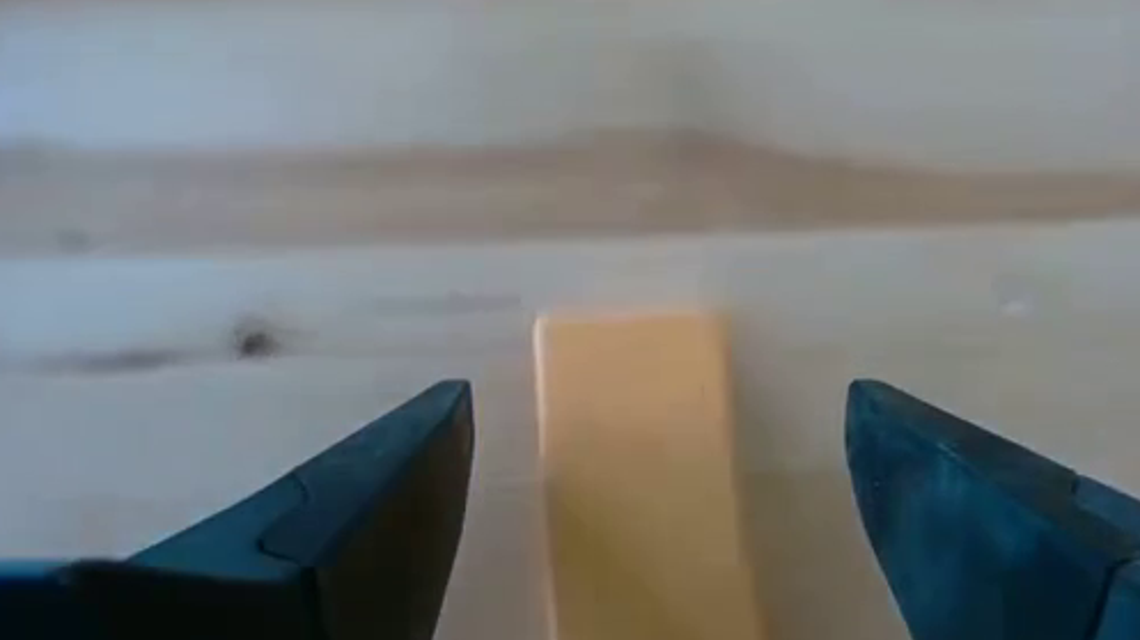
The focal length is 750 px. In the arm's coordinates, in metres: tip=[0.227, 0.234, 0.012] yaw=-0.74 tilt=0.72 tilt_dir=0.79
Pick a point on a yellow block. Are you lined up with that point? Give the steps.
Yellow block: at (657, 627)
Going straight down, the gripper lands at: (658, 434)
Gap right in the picture: about -0.001 m
Gap up in the picture: about -0.029 m
Picture right, in the arm's axes = (cos(yaw), sin(yaw)) = (cos(-0.74), sin(-0.74)) = (0.738, -0.674)
Picture up, in the arm's axes = (-sin(yaw), cos(yaw)) = (0.674, 0.738)
Move = gap right * picture right + gap up * picture up = -0.001 * (0.738, -0.674) + (-0.029) * (0.674, 0.738) = (-0.020, -0.021) m
Goal = tip + move = (0.227, 0.234) + (-0.020, -0.021) = (0.207, 0.213) m
Distance to move = sqrt((-0.020)^2 + (-0.021)^2) = 0.029 m
Lined up (within 0.02 m)? 0.029 >= 0.02, so no
